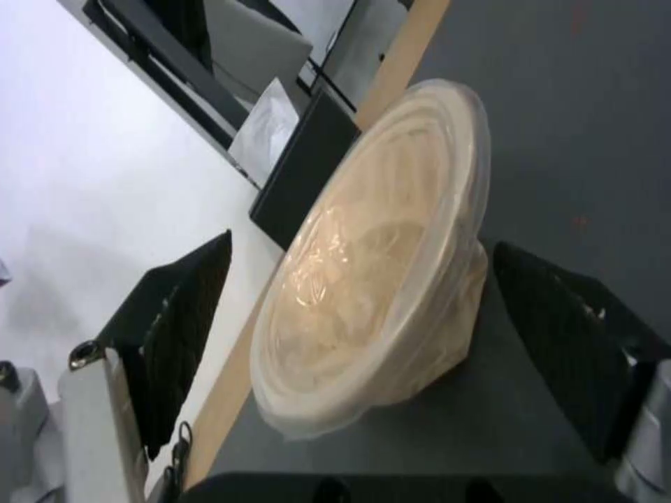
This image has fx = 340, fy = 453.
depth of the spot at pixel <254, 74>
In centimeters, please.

Somewhere near 168.8 centimeters.

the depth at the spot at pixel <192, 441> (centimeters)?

Looks like 59.5 centimeters.

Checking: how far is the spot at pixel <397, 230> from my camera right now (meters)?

Roughly 0.206 meters from the viewpoint.

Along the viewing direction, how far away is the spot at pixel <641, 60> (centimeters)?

Approximately 16.2 centimeters.

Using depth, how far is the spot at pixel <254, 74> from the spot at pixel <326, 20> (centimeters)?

It comes to 106.0 centimeters.

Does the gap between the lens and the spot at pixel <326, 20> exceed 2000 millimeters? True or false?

True

